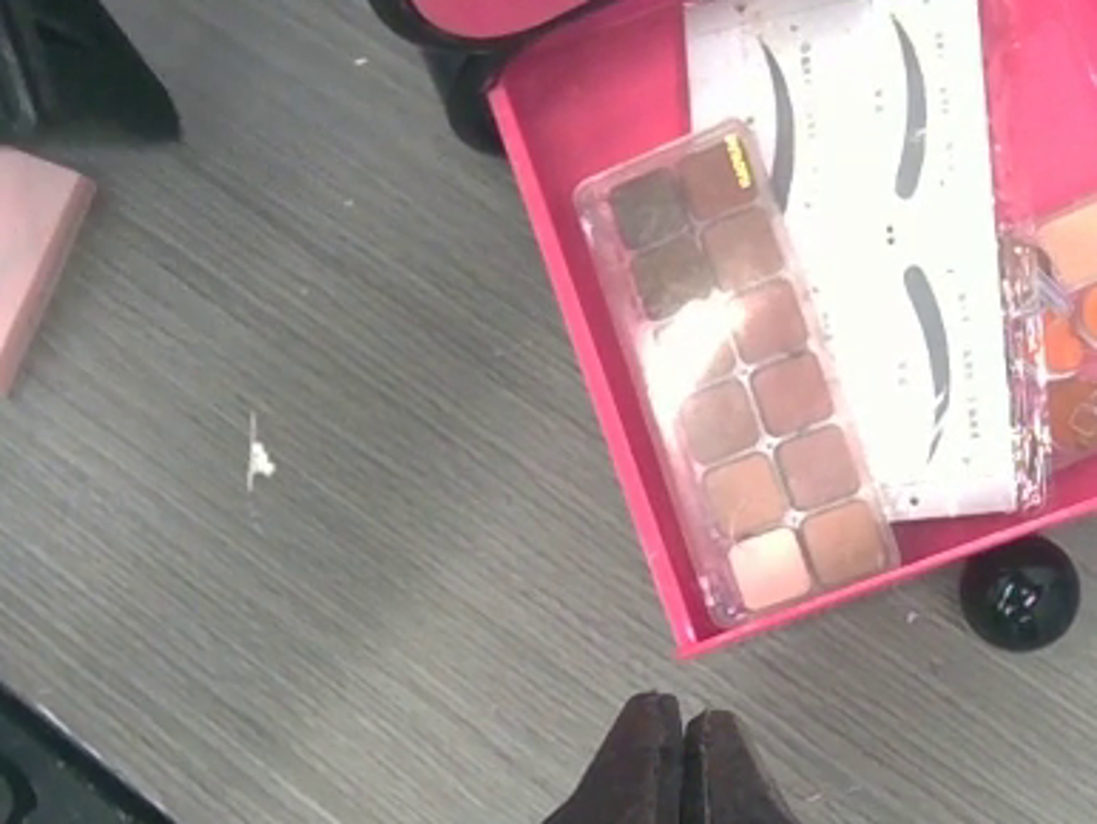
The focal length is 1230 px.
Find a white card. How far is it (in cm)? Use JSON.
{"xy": [834, 55], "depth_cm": 33.5}
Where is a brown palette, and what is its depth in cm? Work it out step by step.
Location: (777, 501)
Edge pixels: (660, 153), (808, 595)
Apparent size = sqrt((808 - 660)^2 + (595 - 153)^2) = 466 px
Physical size ≈ 12.9 cm
Distance from the camera = focal length * physical size / apparent size = 1230 * 12.9 / 466 = 34.0 cm
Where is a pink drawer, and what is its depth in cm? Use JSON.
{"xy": [592, 92], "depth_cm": 34.8}
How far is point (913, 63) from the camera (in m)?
0.329
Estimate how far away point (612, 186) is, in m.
0.340
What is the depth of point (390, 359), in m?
0.367
